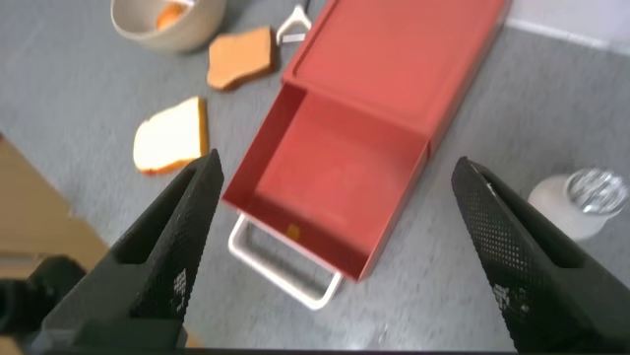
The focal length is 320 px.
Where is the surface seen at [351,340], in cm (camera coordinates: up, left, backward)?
(-17.9, -4.4, -35.9)

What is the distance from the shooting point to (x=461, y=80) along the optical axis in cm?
32.3

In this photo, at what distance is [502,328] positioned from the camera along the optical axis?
1.039 feet

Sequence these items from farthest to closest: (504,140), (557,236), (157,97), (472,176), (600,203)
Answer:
(157,97) > (504,140) > (600,203) > (472,176) > (557,236)

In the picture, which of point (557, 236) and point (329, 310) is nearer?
point (557, 236)

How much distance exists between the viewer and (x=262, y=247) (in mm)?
424

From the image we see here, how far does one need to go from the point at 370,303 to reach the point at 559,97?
0.318 metres

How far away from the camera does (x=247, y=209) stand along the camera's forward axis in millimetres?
439

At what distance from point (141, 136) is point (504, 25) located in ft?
1.826

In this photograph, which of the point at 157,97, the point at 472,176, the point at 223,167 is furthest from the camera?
the point at 157,97

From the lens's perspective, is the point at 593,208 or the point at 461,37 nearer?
the point at 593,208

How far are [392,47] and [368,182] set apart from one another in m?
0.159

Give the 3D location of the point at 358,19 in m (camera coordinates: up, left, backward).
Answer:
(0.195, -0.056, -0.384)

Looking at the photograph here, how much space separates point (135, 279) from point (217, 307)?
1.281 ft

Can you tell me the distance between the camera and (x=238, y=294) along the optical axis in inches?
16.42

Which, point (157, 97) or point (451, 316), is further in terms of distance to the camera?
point (157, 97)

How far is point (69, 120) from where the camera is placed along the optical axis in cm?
63.6

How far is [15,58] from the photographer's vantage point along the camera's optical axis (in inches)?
30.43

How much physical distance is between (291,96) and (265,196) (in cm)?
14.1

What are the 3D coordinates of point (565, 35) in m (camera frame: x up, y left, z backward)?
(0.173, -0.300, -0.374)

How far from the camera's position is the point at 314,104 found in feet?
1.496

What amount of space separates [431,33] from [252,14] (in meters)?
0.333

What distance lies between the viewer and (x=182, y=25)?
471 millimetres
